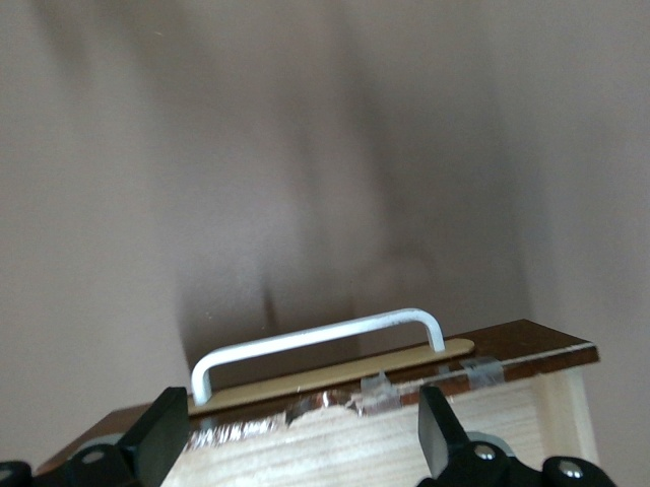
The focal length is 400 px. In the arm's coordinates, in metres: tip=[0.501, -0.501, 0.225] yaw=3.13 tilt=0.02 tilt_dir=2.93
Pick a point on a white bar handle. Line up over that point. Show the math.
White bar handle: at (269, 345)
Going straight down, the gripper lands at: (313, 287)
Offset right in the image ≈ -0.028 m
Offset up in the image ≈ -0.015 m
Image right, in the arm's axes = (cos(yaw), sin(yaw)) = (cos(3.13), sin(3.13)) = (-1.000, 0.012)
Image up, in the arm's axes = (-sin(yaw), cos(yaw)) = (-0.012, -1.000)
Move = offset right * image right + offset up * image up = -0.028 * (-1.000, 0.012) + (-0.015) * (-0.012, -1.000) = (0.028, 0.015) m
New position = tip + move = (0.501, -0.501) + (0.028, 0.015) = (0.529, -0.486) m
Distance to move = sqrt(0.028^2 + 0.015^2) = 0.032 m
Lined up before the move (within 0.02 m)? 0.032 >= 0.02, so no
